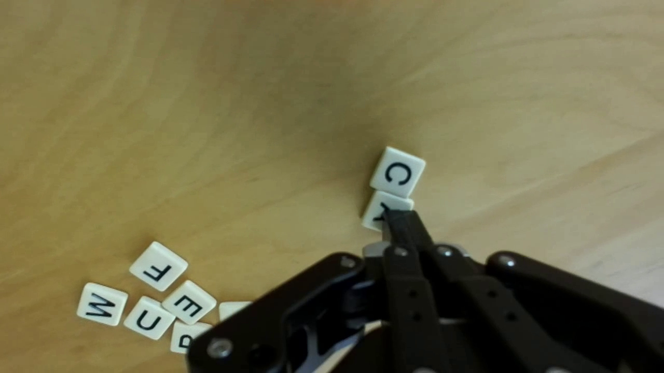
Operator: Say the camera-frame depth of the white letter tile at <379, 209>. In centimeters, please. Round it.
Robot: 17 centimeters
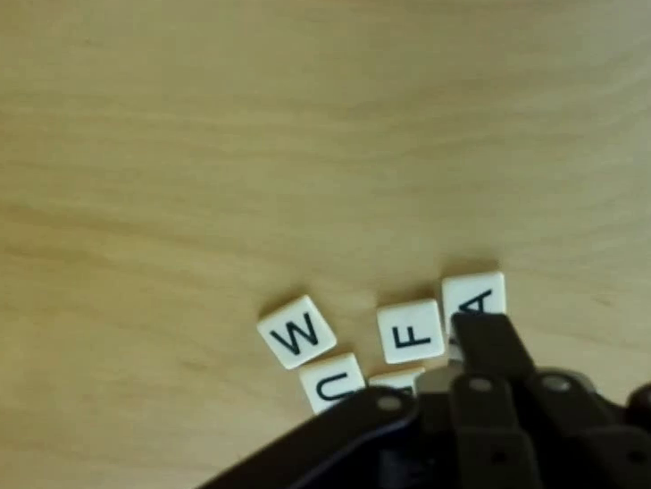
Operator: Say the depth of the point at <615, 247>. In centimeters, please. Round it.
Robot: 19 centimeters
